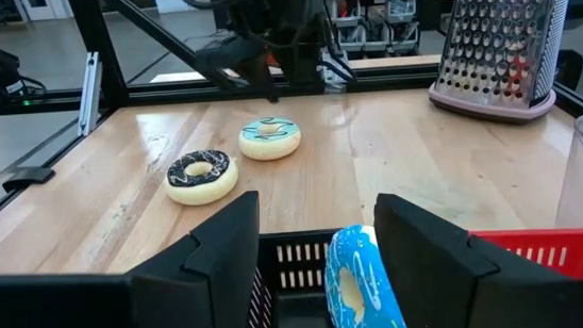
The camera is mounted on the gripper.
Approach-axis distance from fingertips to the pale doughnut located at [201, 177], please.
A) 16 inches
B) 27 inches
C) 10 inches

C)

Determine the left-right offset of the metal grater located at [501, 48] from the fingertips.
A) right: 10 inches
B) left: 10 inches

A)

If I want the jaws centered on the blue-iced donut located at [364, 310] vertically in the wrist view, how far up or down do I go?
A) up: 4 inches
B) down: 4 inches

B)

To center the gripper on the blue-iced donut located at [364, 310], go left or right?
A) left
B) right

B)

Tell me how far into the scene the blue-iced donut located at [364, 310] sits, measured from the camera.
A) 14 inches
B) 26 inches
C) 8 inches

C)

